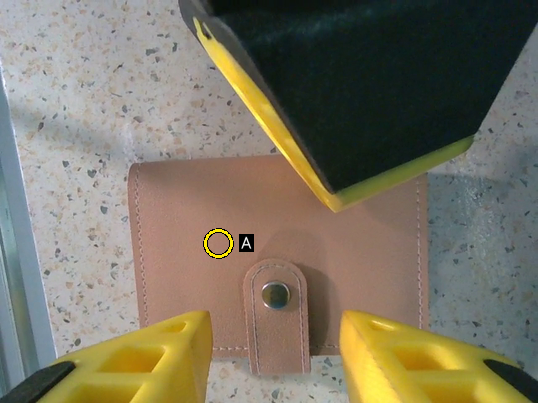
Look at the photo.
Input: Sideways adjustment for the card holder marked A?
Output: 0.020 m left
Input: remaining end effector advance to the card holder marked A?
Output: 0.030 m
